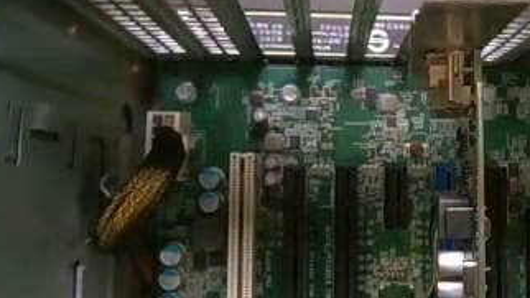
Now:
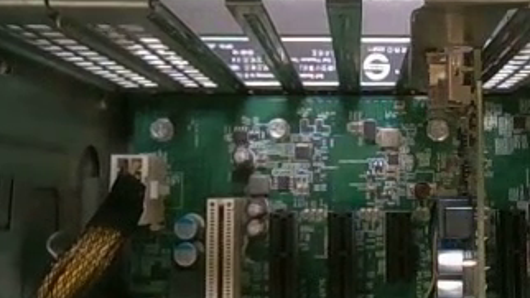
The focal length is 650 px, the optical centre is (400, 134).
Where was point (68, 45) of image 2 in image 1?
[129, 10]
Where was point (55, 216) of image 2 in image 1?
[101, 162]
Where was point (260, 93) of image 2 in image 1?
[275, 61]
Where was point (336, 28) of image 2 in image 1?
[361, 2]
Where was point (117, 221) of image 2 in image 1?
[167, 162]
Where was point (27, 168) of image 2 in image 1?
[85, 117]
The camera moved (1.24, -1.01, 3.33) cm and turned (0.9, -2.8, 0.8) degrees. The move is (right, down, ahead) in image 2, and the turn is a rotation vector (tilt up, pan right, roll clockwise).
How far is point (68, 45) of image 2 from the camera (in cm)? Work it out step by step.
In image 1: (129, 10)
Lens distortion: small
Corrected for the turn = (129, 10) rotated by (-0.9, 2.8, -0.8) degrees = (165, 26)
Shift in x = 165 − 68 = 97 px
Pixels from centre = 165 − 400 = -235 px
Depth = (focal length × move right − pixels from centre × move ahead) ÷ shift = (650 × 1.24 − (-235) × 3.33) ÷ 97 = (806 − (-782.55)) ÷ 97 = 1588.55 ÷ 97 = 16.4 cm
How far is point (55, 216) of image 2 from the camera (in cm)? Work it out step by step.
In image 1: (101, 162)
Lens distortion: small
Corrected for the turn = (101, 162) rotated by (-0.9, 2.8, -0.8) degrees = (139, 175)
Shift in x = 139 − 55 = 84 px
Pixels from centre = 139 − 400 = -261 px
Depth = (focal length × move right − pixels from centre × move ahead) ÷ shift = (650 × 1.24 − (-261) × 3.33) ÷ 84 = (806 − (-869.13)) ÷ 84 = 1675.13 ÷ 84 = 19.9 cm
